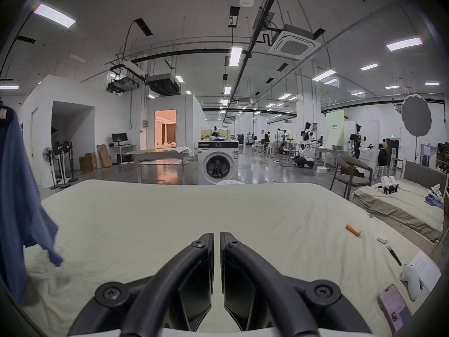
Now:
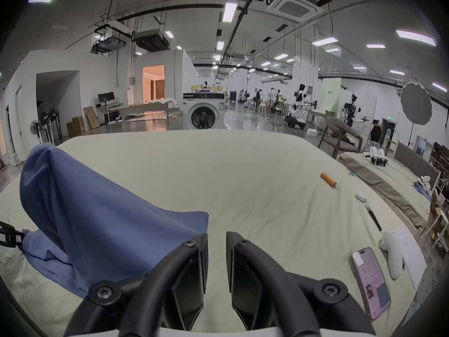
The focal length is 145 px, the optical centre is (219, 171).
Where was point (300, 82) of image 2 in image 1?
[306, 120]
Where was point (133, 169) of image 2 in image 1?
[167, 236]
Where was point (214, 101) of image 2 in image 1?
[228, 150]
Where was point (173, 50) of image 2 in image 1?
[184, 95]
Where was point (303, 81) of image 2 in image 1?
[308, 119]
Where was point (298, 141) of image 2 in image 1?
[317, 190]
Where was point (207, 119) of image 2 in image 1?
[221, 167]
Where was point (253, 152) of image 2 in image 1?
[281, 211]
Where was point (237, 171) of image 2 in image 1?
[274, 237]
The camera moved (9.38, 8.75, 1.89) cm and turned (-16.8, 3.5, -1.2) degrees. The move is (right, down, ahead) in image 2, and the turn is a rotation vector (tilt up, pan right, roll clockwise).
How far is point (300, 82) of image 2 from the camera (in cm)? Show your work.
Match in image 1: (306, 120)
Lens distortion: too large to triangulate
Depth ≈ 525.7 cm
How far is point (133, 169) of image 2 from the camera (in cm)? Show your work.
Match in image 1: (167, 236)
Lens distortion: too large to triangulate
Depth ≈ 45.1 cm
